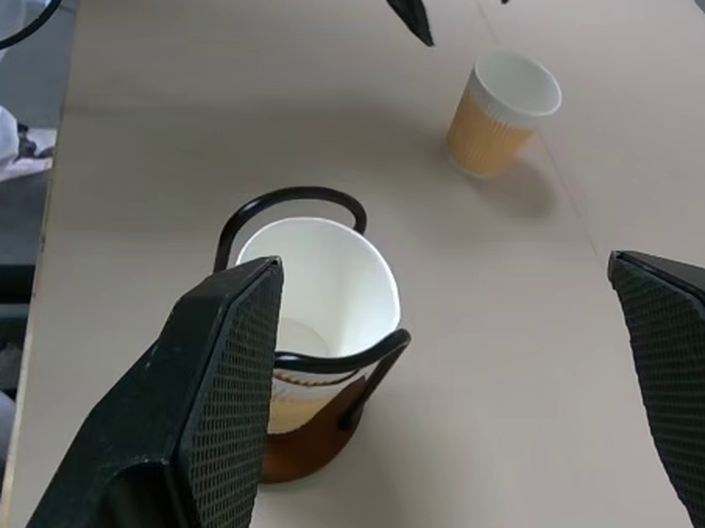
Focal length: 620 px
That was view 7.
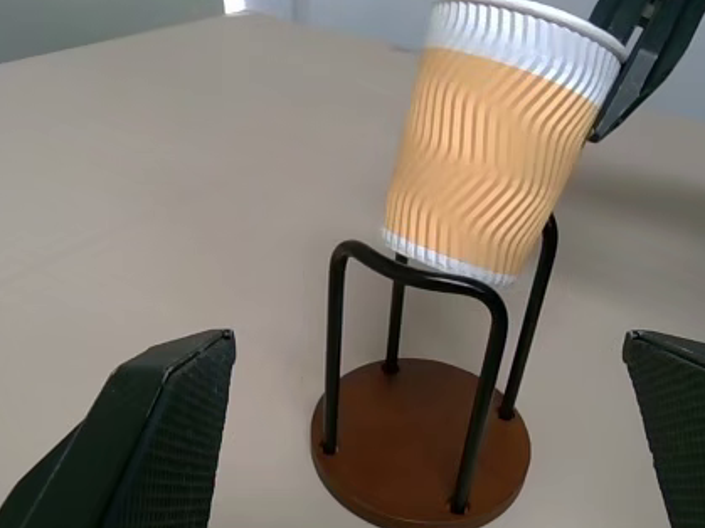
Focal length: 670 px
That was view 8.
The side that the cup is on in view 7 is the right.
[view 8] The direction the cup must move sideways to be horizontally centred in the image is left.
